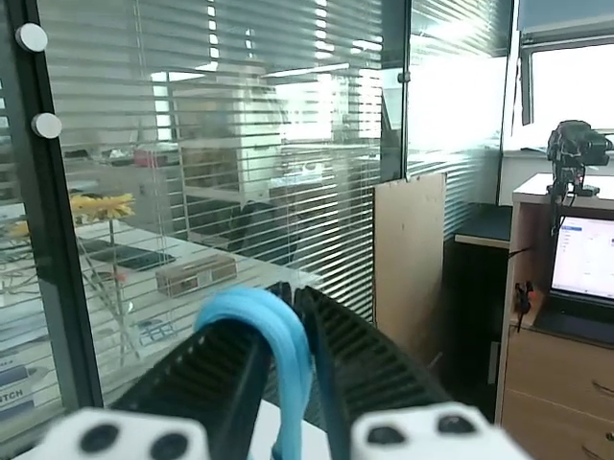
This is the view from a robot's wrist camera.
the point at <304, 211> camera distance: 1.065 meters.
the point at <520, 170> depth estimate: 2.195 meters.
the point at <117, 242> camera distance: 0.706 meters.
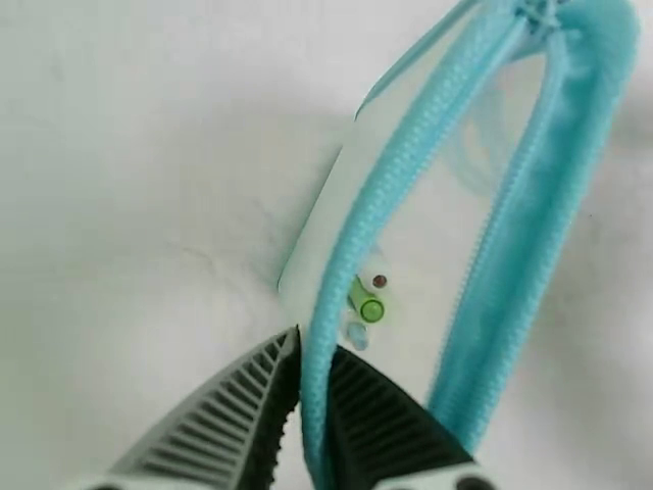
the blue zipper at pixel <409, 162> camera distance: 0.098 meters.
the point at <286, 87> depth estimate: 0.316 meters.
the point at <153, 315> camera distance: 0.304 meters.
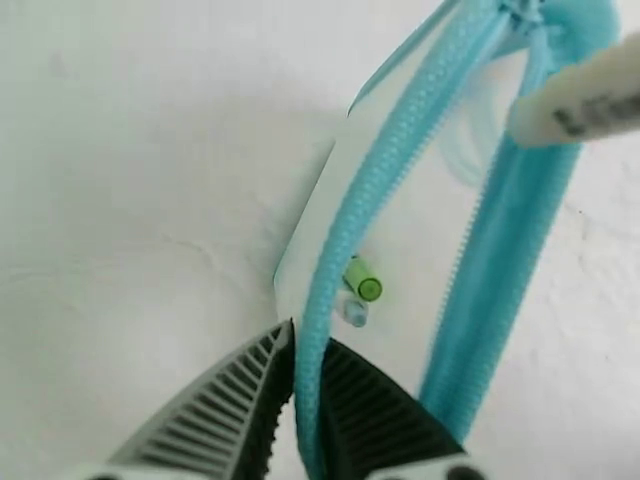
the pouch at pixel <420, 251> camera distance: 0.298 meters.
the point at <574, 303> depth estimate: 0.285 meters.
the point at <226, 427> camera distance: 0.091 meters.
